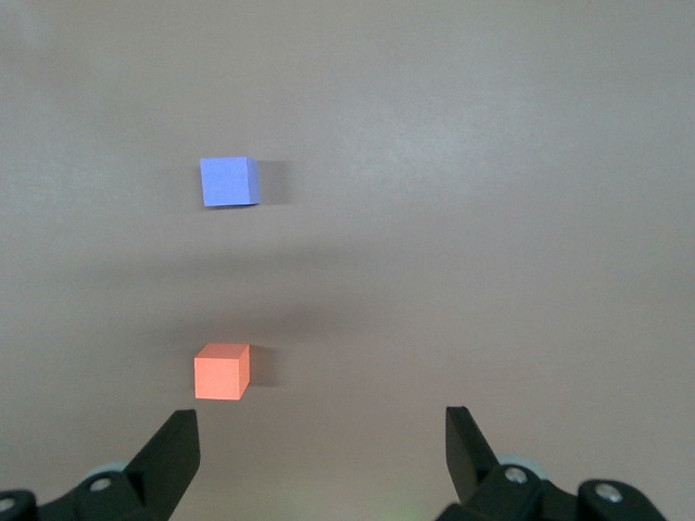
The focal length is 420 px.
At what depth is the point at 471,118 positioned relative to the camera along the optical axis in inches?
22.31

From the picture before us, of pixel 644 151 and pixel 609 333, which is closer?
pixel 644 151

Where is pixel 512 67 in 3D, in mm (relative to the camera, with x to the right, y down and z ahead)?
(215, -259, 555)

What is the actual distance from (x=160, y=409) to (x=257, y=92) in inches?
19.49

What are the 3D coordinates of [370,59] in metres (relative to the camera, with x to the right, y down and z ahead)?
(0.027, -0.270, 0.556)

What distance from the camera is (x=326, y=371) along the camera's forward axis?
24.89 inches

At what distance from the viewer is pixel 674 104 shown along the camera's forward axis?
0.56 m

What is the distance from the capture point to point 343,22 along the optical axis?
0.55 m

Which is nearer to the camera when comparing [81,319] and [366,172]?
[366,172]

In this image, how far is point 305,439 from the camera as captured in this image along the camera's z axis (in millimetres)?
651

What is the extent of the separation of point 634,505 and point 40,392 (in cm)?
78.7

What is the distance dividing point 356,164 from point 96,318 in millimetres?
448

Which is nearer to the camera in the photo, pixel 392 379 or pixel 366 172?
pixel 366 172

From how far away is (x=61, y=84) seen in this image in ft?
1.86

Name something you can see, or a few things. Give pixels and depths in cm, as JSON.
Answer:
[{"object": "orange block", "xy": [222, 371], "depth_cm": 57.3}, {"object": "purple block", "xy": [230, 180], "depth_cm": 53.0}]

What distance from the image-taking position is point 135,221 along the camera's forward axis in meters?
0.60

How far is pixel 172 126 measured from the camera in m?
0.57

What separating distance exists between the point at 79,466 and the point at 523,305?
736 mm
